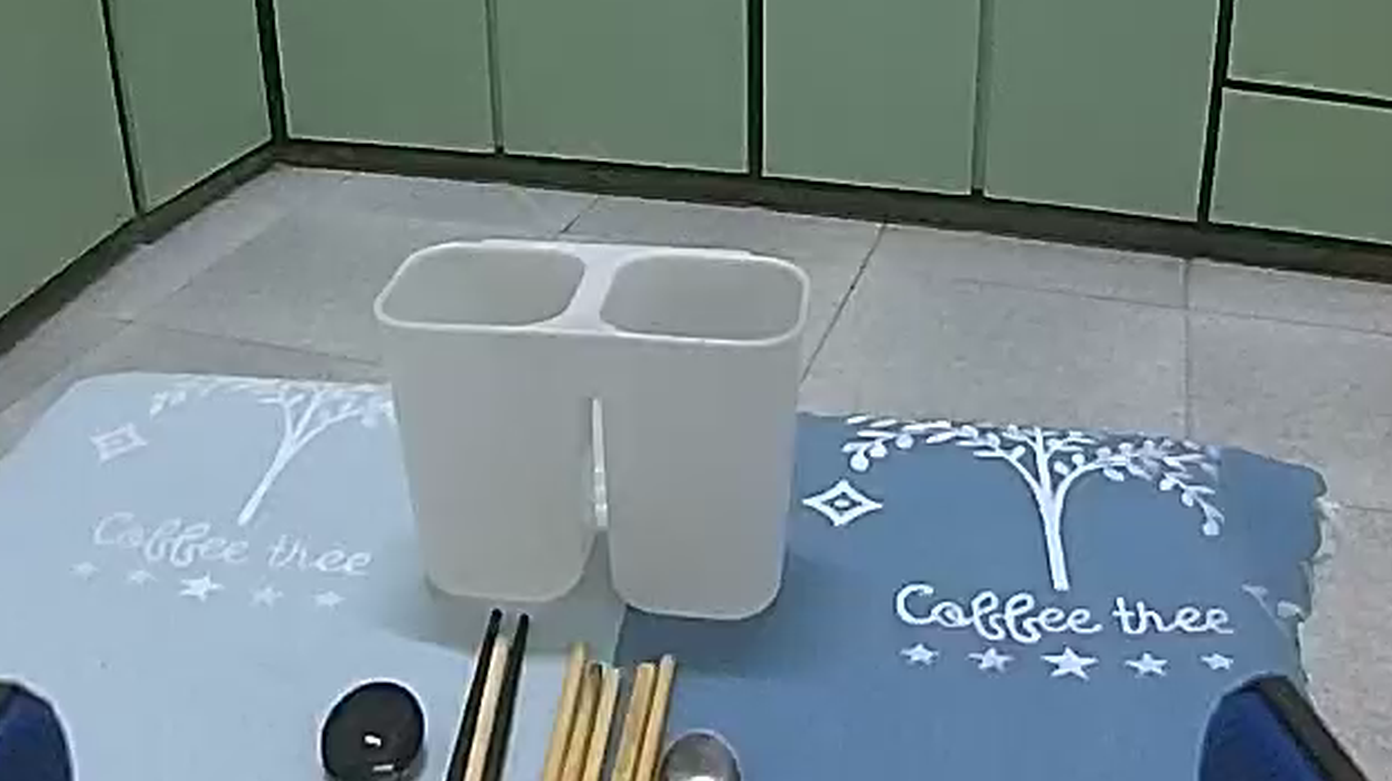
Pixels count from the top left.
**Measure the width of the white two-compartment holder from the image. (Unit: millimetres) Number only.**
142

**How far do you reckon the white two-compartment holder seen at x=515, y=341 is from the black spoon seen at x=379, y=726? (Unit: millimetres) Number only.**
140

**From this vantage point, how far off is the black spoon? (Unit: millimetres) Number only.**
447

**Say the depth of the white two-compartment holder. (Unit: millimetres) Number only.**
468

